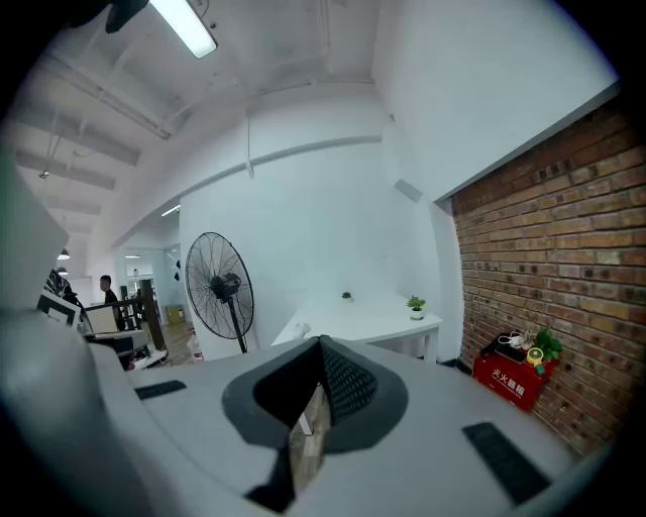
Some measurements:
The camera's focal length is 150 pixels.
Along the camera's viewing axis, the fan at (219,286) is ninety-two centimetres out.
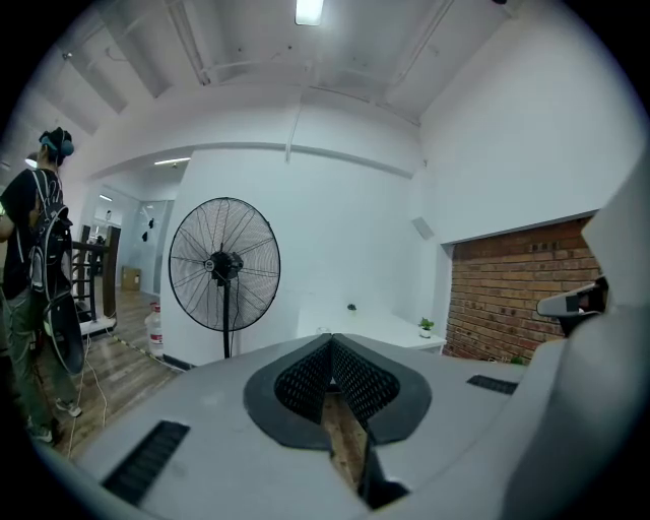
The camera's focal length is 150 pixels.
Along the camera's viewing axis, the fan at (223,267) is seventy-six centimetres out.
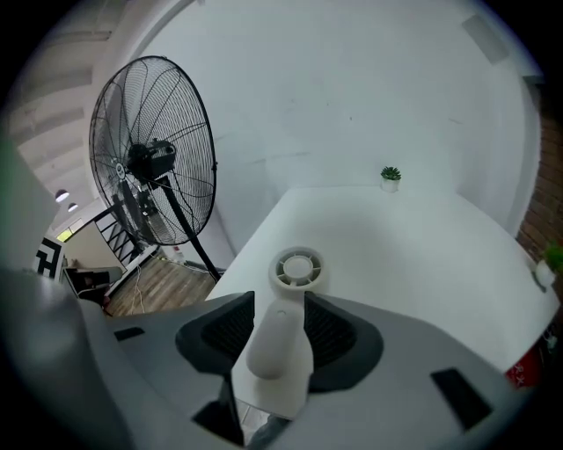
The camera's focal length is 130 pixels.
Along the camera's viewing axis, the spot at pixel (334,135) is forty centimetres out.
